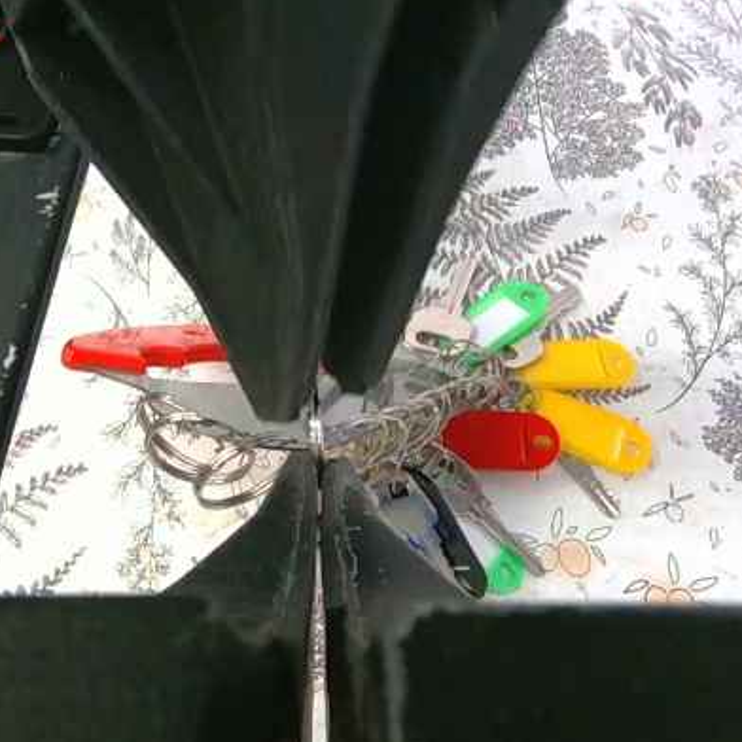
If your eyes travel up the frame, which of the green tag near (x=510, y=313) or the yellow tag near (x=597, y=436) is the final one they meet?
the green tag
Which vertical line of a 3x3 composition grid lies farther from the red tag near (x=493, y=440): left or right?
left
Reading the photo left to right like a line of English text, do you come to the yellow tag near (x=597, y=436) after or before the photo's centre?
after
